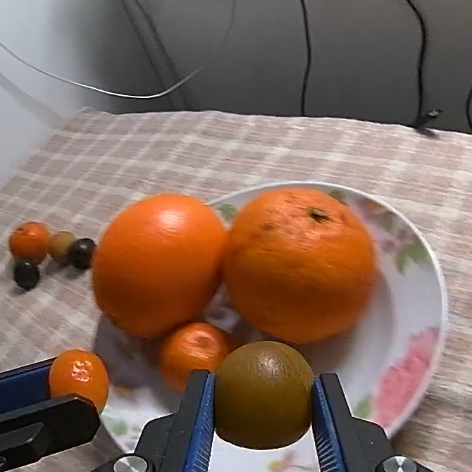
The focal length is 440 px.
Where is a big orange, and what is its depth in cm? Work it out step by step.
Position in the image: (300, 261)
Opposite edges: (226, 248), (374, 282)
Size in the image = sqrt((374 - 226)^2 + (282 - 248)^2) = 152 px
Actual size: about 6.6 cm
Distance from the camera = focal length * actual size / size in the image = 440 * 6.6 / 152 = 19.1 cm
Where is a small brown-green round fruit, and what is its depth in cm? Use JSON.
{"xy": [261, 394], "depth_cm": 11.0}
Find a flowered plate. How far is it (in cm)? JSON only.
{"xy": [387, 359], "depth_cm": 18.0}
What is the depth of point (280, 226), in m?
0.180
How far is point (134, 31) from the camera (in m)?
0.564
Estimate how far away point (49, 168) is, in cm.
45.4
